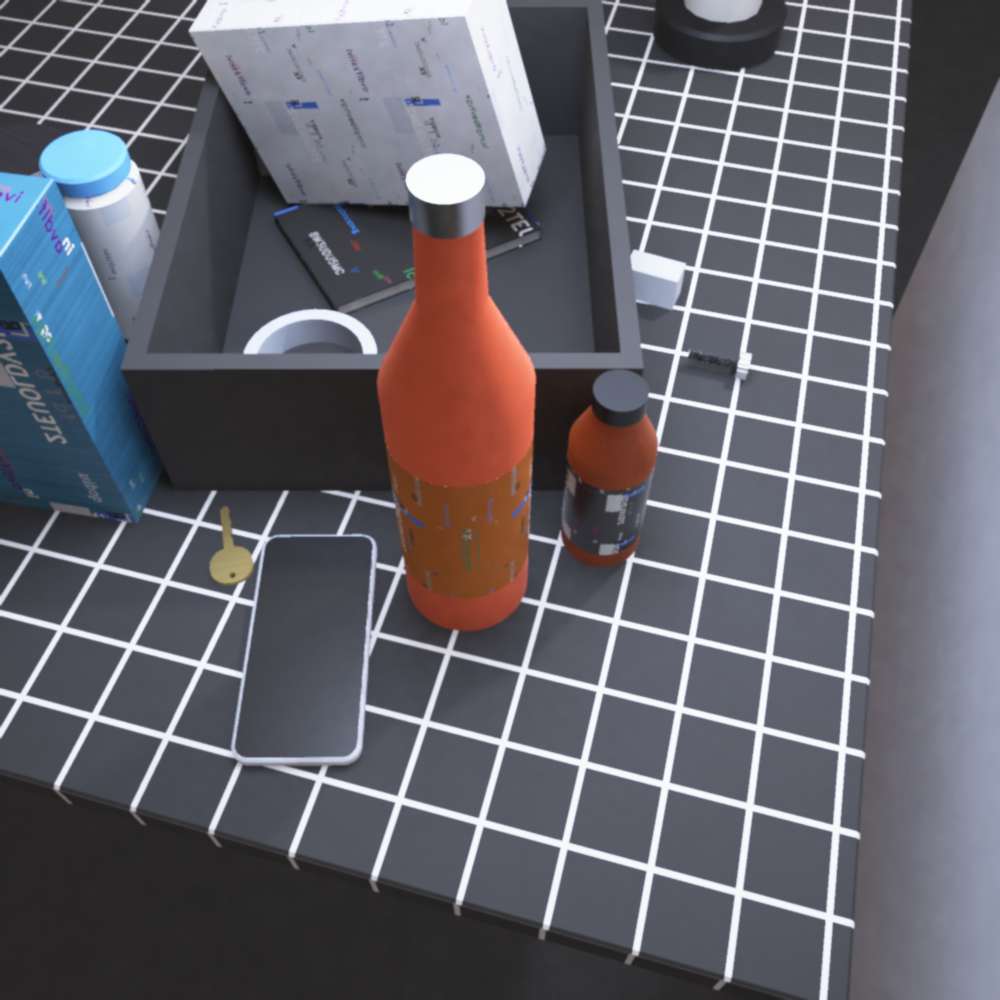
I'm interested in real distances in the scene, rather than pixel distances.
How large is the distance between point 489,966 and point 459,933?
0.185 feet

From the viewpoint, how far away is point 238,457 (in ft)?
2.098

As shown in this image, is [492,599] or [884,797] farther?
[884,797]

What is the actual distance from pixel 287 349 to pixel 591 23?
35.0 cm

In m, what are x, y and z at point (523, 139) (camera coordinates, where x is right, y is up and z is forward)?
(0.017, 0.263, 0.729)

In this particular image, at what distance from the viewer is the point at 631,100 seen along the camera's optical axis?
92.5 cm

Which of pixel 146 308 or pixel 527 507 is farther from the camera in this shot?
pixel 146 308

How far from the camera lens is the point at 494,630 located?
1.999 feet

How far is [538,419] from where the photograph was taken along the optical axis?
60.9 cm

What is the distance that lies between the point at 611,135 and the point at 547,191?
6.00 inches

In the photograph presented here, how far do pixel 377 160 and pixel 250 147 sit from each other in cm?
14.0

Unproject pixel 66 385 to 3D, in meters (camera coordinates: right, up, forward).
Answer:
(-0.237, 0.063, 0.546)

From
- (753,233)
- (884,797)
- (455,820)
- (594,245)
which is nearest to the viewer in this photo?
(455,820)

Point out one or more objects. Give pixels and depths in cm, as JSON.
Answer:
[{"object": "bolt", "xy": [723, 361], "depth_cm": 72.0}, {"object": "bottle", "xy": [458, 414], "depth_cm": 45.0}]

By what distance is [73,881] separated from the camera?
1355mm

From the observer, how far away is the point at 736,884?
0.524 meters

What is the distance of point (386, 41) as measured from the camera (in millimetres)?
650

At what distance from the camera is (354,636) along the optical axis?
0.598 m
